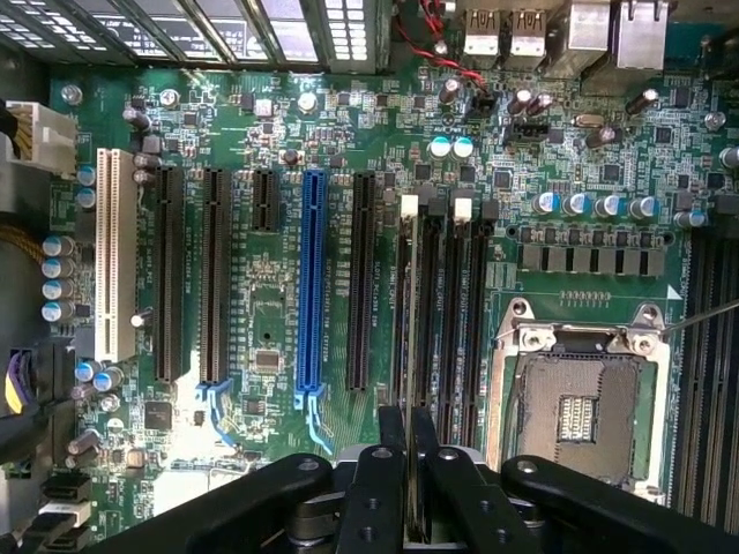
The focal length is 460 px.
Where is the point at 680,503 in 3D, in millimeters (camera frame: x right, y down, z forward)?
(137, 97, 197)

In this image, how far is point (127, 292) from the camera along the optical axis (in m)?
0.19

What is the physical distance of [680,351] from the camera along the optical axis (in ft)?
0.64

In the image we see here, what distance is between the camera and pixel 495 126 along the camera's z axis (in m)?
0.19

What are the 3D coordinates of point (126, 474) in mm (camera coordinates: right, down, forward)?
(-108, 86, 201)

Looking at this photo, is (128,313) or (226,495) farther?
(128,313)

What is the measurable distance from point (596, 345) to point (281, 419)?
0.458 ft

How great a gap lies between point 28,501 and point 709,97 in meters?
0.34

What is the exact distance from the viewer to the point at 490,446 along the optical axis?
7.71 inches

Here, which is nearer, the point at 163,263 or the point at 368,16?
the point at 368,16

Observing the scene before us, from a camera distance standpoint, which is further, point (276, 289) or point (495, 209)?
point (276, 289)

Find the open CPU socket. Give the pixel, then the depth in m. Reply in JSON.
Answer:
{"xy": [576, 404], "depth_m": 0.194}

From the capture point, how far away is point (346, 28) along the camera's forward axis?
0.15 metres

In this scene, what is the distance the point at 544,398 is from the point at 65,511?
0.697 ft

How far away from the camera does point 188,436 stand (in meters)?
0.20

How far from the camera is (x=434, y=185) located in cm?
19.1

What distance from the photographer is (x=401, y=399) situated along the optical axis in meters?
0.20

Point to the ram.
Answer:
(411, 347)

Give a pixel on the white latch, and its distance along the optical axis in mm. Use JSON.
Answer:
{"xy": [409, 208], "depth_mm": 175}

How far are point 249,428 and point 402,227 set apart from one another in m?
0.11

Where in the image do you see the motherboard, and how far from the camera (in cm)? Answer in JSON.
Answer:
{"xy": [277, 104], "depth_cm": 19.1}
